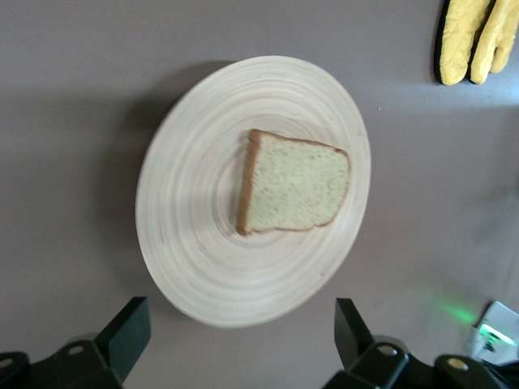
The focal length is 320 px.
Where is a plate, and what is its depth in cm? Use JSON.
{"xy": [186, 243], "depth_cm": 32.5}
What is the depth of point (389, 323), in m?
0.669
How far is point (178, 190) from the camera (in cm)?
30.3
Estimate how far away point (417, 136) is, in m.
0.548
